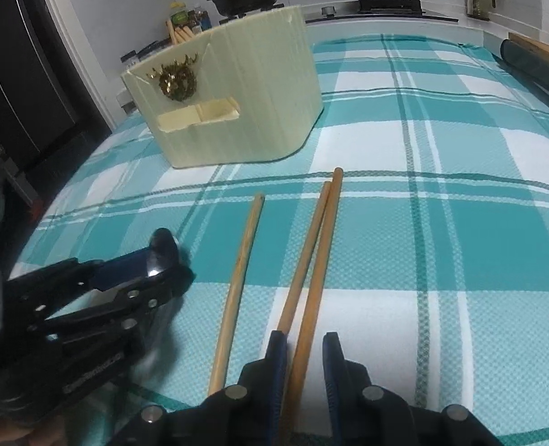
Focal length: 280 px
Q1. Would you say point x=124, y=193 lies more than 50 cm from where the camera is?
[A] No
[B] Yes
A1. A

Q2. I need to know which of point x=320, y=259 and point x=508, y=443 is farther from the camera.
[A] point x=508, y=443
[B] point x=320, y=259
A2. B

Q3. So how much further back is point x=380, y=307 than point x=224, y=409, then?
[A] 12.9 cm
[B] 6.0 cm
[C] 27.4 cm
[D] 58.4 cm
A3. B

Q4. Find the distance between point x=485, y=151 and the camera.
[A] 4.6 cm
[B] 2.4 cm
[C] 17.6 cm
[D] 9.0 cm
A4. C

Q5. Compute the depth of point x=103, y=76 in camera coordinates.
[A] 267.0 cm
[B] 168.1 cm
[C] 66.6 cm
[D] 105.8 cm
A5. C

